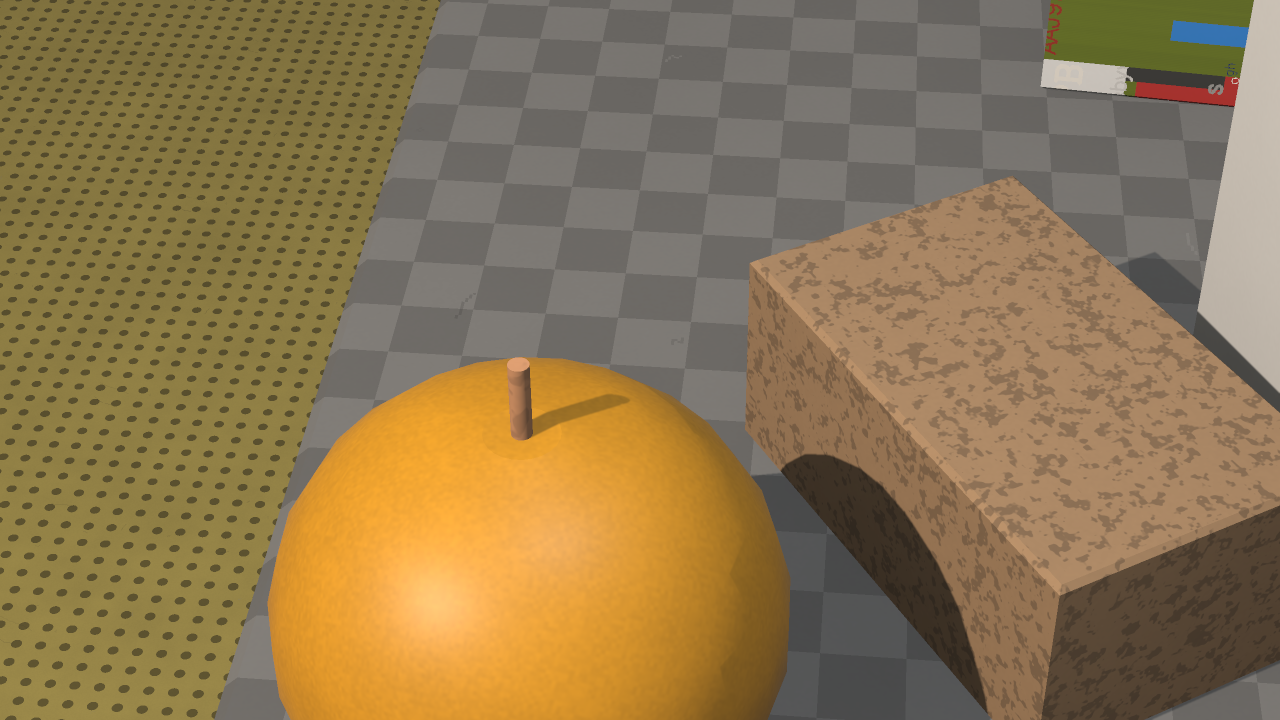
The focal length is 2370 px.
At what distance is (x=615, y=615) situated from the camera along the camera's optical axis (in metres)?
0.258

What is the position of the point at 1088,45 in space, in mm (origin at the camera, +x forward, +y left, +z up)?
(419, -80, 56)

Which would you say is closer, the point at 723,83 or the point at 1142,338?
the point at 1142,338

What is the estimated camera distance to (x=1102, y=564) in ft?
0.942

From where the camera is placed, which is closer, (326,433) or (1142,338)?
(1142,338)

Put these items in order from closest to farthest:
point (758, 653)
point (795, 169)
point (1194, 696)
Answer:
point (758, 653), point (1194, 696), point (795, 169)

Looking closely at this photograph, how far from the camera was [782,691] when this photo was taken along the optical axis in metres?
0.316

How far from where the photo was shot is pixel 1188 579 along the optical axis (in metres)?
0.296

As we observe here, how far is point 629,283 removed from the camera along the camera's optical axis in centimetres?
38.4

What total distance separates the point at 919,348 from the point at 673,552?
0.228 ft

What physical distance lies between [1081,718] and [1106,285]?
63mm

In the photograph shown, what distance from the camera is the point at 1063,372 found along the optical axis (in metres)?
0.315

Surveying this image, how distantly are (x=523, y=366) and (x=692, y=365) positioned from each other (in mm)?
109

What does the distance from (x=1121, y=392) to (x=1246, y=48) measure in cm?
5.2

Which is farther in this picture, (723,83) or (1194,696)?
(723,83)

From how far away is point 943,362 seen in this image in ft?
1.039

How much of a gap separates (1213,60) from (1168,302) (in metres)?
0.059

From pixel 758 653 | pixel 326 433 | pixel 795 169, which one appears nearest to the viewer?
pixel 758 653

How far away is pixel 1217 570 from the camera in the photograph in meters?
0.298

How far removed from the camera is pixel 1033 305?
326 millimetres

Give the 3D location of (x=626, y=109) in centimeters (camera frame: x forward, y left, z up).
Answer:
(42.4, 0.2, 4.5)

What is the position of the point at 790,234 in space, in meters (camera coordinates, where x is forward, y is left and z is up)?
(0.394, -0.025, 0.021)

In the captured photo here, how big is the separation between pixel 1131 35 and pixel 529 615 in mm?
206
